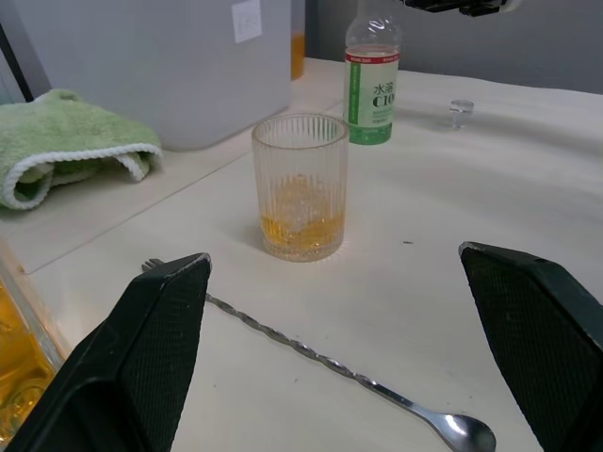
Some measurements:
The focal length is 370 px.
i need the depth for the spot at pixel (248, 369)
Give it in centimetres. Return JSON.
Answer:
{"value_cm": 21.3}
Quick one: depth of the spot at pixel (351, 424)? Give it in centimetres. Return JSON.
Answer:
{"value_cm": 18.5}
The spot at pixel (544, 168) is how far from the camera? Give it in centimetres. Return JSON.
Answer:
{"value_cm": 39.8}
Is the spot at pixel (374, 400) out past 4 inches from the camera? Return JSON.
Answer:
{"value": true}
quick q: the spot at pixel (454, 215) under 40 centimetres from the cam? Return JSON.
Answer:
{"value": true}
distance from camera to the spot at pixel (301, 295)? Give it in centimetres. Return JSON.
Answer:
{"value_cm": 26.0}
